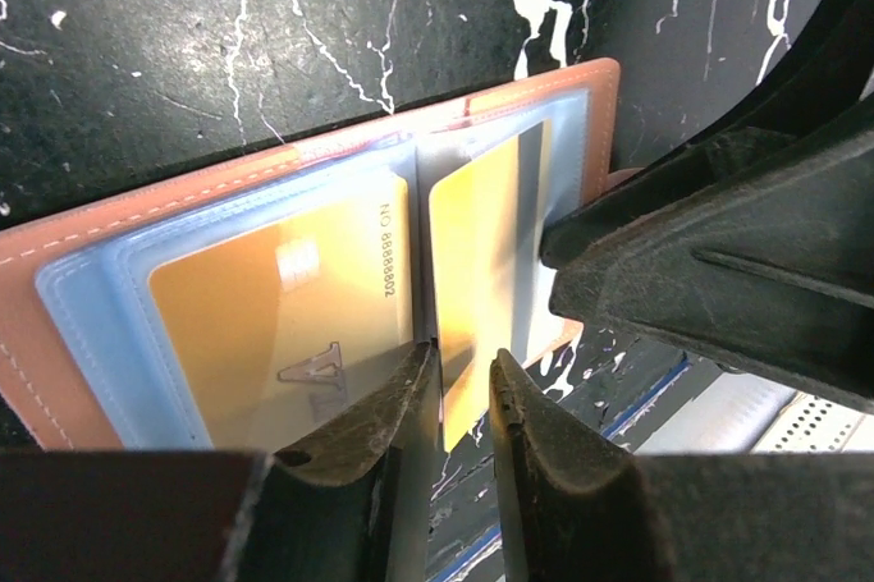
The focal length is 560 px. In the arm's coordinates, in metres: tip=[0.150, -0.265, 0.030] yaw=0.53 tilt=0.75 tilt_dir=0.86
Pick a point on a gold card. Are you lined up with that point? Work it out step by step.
Gold card: at (286, 302)
Where the gripper would land if lowered straight down: (447, 343)
Gap right in the picture: about -0.039 m
Gap up in the picture: about 0.032 m
Picture right, in the arm's axes = (cos(yaw), sin(yaw)) = (cos(0.53), sin(0.53)) = (0.863, 0.506)
Picture up, in the arm's axes = (-sin(yaw), cos(yaw)) = (-0.506, 0.863)
Move = gap right * picture right + gap up * picture up = -0.039 * (0.863, 0.506) + 0.032 * (-0.506, 0.863) = (-0.050, 0.008) m
New position = tip + move = (0.150, -0.265) + (-0.050, 0.008) = (0.100, -0.257) m
Distance to move = sqrt((-0.050)^2 + 0.008^2) = 0.051 m
Lined up (within 0.02 m)? 0.051 >= 0.02, so no
